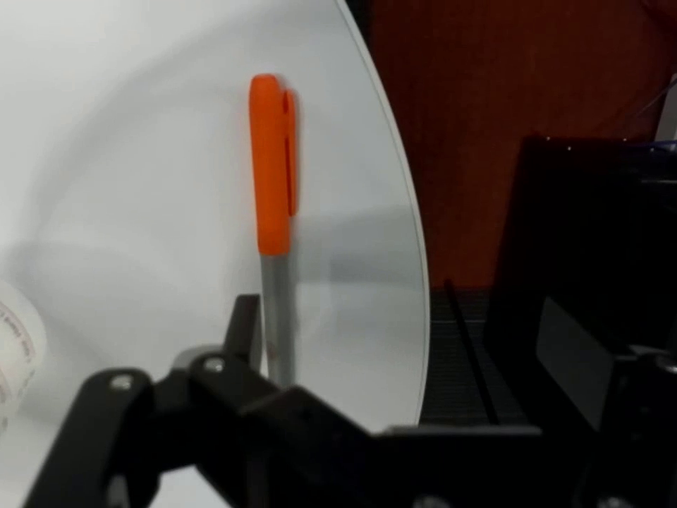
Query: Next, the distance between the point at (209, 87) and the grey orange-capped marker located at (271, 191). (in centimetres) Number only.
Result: 4.3
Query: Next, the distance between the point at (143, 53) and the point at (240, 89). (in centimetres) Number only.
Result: 3.5
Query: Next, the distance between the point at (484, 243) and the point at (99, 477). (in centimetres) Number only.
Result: 107.7
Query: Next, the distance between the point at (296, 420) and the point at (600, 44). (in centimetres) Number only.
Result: 105.4
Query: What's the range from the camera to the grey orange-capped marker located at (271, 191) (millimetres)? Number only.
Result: 189
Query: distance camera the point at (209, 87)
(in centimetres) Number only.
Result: 18.0
